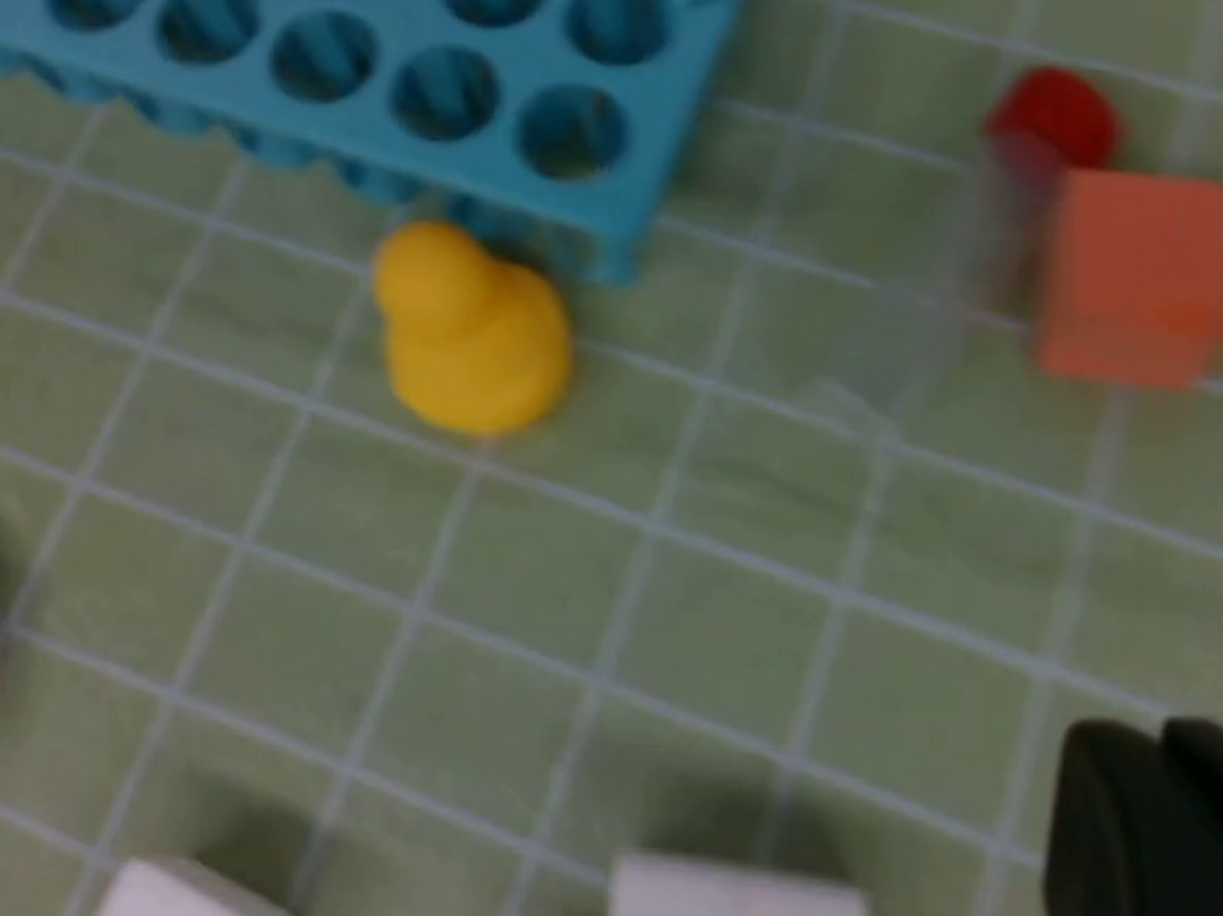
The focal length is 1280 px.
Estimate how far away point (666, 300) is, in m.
0.354
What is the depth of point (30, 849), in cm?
31.6
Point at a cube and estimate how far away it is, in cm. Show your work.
Position in the image: (1135, 276)
Opposite edges: (1131, 381), (1154, 177)
Size in pixels = √((1154 − 1131)² + (381 − 177)²) = 205 px
Real size ≈ 5.0 cm
Distance = focal length × real size / size in pixels = 1280 × 5.0 / 205 = 31.2 cm
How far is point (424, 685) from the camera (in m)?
0.322
